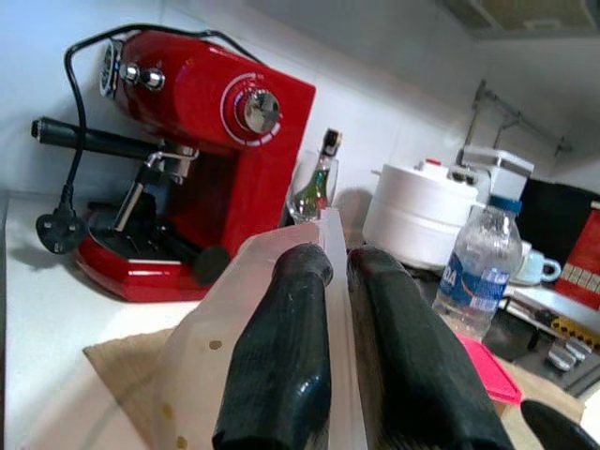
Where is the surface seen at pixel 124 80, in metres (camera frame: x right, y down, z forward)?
(-0.184, -0.151, 0.393)

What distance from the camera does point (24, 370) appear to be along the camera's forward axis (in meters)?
0.284

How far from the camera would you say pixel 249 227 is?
0.475 meters

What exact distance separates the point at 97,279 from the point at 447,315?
1.256 feet

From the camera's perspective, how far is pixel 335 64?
744 millimetres

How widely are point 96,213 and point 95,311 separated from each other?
0.155 meters

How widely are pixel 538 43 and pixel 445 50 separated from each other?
0.209m

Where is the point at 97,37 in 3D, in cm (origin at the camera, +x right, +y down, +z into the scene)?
(-22.0, -20.4, 41.0)

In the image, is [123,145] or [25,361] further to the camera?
[123,145]

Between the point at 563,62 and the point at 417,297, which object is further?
the point at 563,62

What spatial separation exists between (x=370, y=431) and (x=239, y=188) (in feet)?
1.332

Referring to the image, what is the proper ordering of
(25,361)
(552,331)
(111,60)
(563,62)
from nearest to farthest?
(25,361), (111,60), (552,331), (563,62)

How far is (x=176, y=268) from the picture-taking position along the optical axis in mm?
434

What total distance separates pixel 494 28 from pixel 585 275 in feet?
2.044

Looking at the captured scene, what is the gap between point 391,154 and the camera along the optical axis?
91.9 centimetres

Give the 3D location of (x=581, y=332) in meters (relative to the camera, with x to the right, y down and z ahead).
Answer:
(0.520, 0.198, 0.702)

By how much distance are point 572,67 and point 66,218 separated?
115.4 centimetres

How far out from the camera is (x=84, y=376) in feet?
0.967

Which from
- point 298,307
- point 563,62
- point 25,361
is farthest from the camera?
point 563,62

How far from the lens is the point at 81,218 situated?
0.421 meters

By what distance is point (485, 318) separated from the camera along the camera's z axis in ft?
1.324

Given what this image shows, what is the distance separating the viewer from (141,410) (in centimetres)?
27.9

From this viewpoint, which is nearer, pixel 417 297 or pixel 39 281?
pixel 417 297
